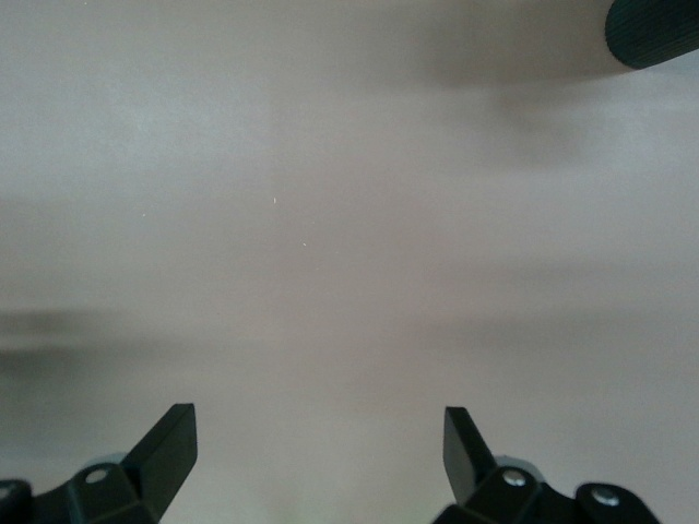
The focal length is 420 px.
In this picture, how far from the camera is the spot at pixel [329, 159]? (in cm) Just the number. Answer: 53.4
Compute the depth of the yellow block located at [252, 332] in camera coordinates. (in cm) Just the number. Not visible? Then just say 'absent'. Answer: absent
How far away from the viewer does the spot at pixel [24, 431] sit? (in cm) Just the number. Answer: 61.8
